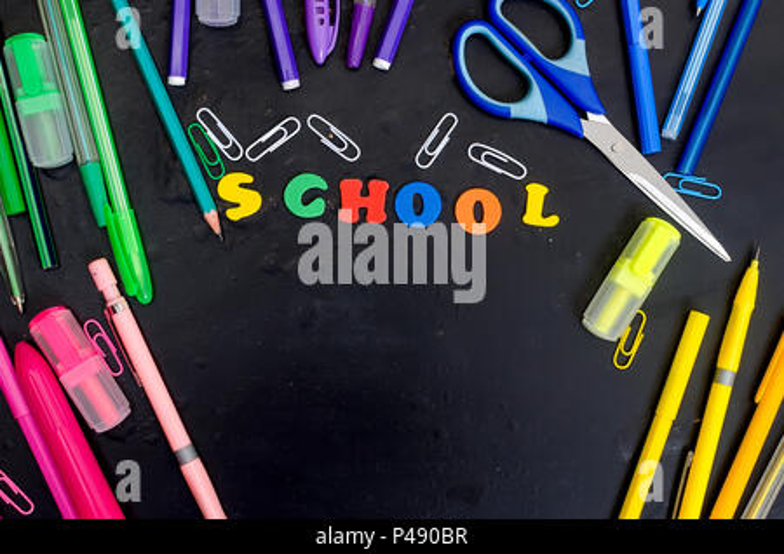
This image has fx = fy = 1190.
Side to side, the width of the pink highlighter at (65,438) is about 2 cm.
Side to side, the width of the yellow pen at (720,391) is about 1 cm.
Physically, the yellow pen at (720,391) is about 14 cm in length.
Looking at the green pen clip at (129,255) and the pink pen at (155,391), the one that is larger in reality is the pink pen.
